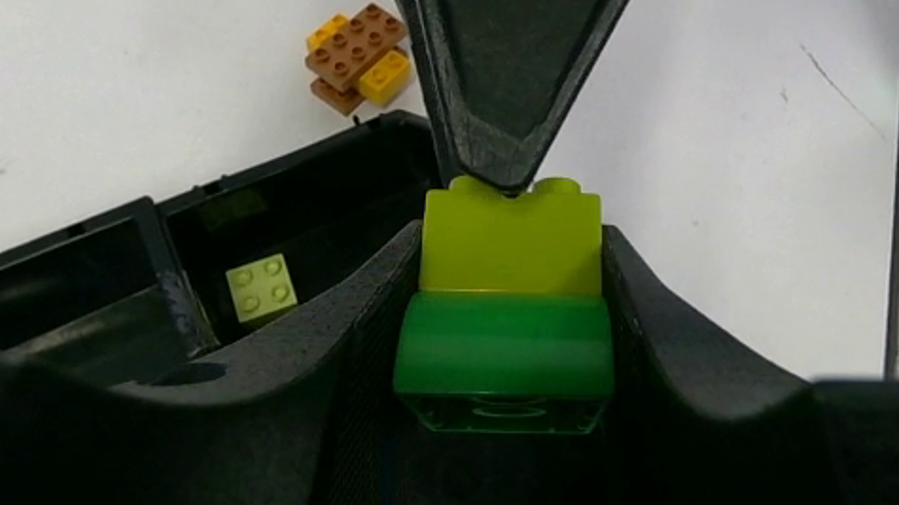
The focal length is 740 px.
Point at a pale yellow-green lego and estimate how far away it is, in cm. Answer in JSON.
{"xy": [264, 290], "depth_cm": 40.5}
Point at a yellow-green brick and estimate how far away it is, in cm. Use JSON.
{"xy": [532, 243], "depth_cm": 12.8}
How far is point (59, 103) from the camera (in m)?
0.47
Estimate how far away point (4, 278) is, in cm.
34.0
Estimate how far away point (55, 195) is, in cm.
43.7
